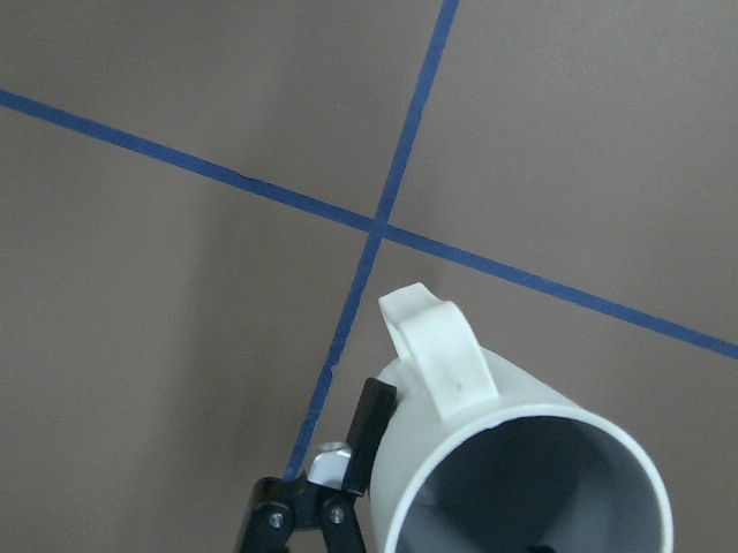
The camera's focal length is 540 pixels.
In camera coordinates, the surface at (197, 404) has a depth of 14.7 inches.
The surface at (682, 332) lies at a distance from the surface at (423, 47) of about 10.5 inches.
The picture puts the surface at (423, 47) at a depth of 13.7 inches.
